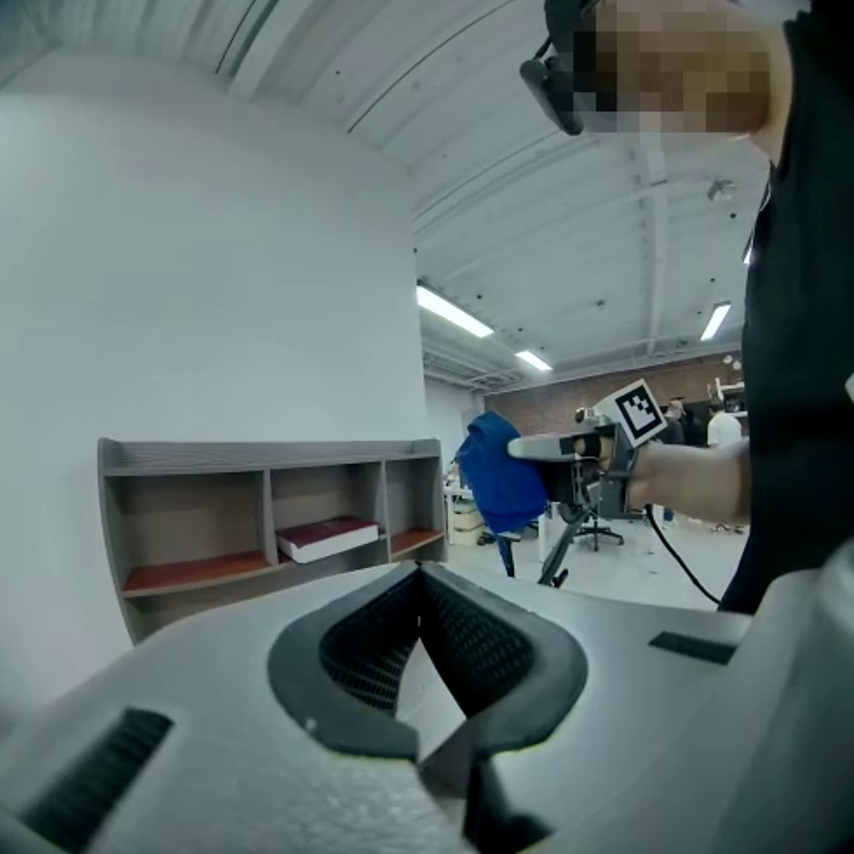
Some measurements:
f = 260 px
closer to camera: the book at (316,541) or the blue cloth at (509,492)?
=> the blue cloth
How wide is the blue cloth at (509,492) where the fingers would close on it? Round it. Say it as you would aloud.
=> seven centimetres
